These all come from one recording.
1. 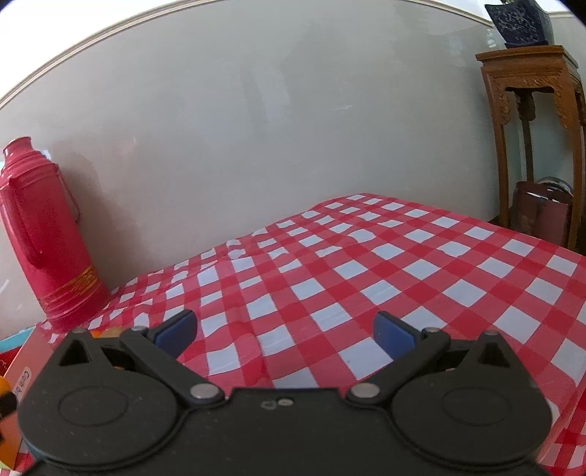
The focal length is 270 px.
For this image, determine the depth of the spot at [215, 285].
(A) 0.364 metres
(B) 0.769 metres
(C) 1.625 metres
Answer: A
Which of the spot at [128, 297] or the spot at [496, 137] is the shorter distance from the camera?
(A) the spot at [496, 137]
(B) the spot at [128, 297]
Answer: B
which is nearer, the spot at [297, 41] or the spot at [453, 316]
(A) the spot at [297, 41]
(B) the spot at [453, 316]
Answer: B
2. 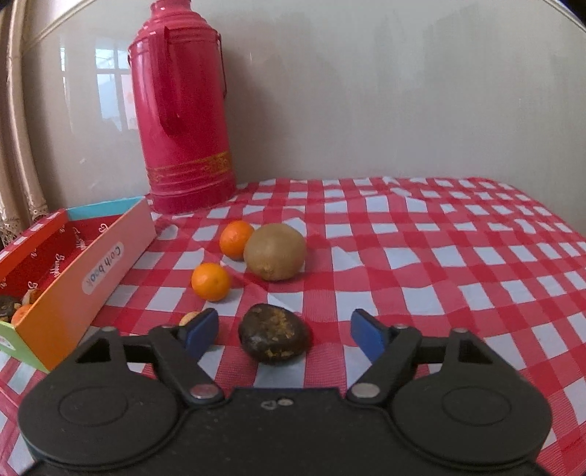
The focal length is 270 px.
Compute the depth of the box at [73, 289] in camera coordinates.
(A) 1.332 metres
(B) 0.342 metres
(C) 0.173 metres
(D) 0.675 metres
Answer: C
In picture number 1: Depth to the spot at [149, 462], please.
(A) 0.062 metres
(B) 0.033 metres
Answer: B
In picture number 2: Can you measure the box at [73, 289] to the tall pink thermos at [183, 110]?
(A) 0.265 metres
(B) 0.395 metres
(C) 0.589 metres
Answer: A
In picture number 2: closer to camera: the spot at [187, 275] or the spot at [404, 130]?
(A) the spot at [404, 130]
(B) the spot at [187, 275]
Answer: B
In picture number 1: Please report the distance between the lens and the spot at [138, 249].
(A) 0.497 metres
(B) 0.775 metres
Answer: A
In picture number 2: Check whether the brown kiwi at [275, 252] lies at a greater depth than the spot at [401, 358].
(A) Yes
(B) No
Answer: A
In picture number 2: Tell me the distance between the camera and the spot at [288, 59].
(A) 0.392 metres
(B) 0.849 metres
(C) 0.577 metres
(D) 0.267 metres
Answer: A
